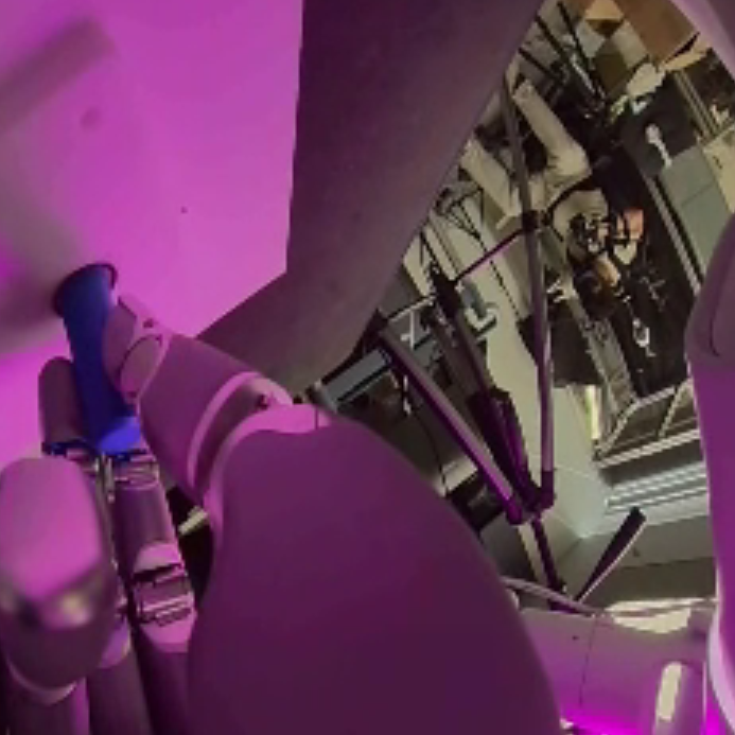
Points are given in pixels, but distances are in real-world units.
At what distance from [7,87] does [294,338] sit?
12.65 inches

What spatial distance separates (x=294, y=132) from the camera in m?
0.149

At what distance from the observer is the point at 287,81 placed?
0.411 feet

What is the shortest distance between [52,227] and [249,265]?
11.9 centimetres

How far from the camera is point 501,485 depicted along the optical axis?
0.682 meters

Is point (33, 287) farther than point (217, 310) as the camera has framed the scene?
No

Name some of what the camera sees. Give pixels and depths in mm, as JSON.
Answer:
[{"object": "blue peg", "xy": [90, 351], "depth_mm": 101}]

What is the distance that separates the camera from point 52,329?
113mm

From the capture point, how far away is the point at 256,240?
0.619 ft

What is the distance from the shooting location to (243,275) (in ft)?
0.675

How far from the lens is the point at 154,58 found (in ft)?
0.273

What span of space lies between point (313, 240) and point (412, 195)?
85mm

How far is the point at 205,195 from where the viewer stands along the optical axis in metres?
0.136

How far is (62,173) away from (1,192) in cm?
1.5

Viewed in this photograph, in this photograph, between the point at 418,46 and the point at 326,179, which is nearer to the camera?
the point at 418,46

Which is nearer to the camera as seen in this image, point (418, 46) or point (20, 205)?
point (20, 205)

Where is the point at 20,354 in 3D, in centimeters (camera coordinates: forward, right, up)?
(10.7, -10.8, 0.9)

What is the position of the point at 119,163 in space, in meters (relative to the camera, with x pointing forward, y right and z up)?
(0.095, -0.059, 0.045)
